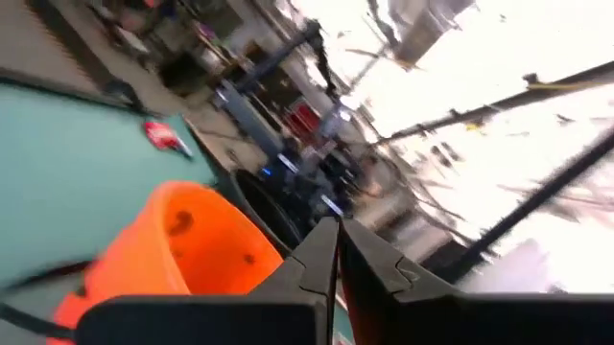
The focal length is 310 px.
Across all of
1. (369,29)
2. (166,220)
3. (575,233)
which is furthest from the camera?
(369,29)

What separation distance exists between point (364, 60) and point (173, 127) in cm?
367.0

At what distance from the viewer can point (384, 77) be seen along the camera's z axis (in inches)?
156.44

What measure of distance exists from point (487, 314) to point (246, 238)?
0.306 m

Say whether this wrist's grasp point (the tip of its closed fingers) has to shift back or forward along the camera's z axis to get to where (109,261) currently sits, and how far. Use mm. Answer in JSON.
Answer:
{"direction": "forward", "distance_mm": 105}

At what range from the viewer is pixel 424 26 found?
342.8 cm

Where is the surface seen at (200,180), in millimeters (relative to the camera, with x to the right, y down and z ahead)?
(-235, 10, 672)

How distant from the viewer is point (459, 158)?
13.076ft

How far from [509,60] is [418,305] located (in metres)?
3.711

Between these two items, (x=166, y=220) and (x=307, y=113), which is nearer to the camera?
(x=166, y=220)

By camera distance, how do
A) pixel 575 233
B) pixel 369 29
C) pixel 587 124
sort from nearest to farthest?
pixel 587 124 < pixel 575 233 < pixel 369 29

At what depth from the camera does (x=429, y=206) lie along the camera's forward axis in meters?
4.249

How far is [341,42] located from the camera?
3.997 m

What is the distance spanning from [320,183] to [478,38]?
3306mm

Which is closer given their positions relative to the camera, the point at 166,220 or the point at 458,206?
the point at 166,220

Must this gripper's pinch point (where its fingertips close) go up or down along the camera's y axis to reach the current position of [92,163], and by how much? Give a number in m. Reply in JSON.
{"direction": "up", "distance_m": 0.036}

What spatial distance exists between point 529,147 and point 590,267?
1.283 m

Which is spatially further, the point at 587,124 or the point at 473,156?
the point at 473,156

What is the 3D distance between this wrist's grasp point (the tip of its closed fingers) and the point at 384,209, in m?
4.408

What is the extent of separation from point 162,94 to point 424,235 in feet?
12.939

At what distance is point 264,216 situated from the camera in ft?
1.861

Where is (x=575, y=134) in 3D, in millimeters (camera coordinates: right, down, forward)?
(2496, -388, 2887)

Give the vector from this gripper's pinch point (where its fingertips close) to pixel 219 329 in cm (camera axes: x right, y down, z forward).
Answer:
(-2.1, -0.1, -7.4)

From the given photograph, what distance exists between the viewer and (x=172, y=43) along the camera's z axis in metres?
4.363

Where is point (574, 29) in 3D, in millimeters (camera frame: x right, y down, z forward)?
(2109, -1171, 2452)

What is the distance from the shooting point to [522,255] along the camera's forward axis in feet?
10.119

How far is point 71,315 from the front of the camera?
0.736 feet
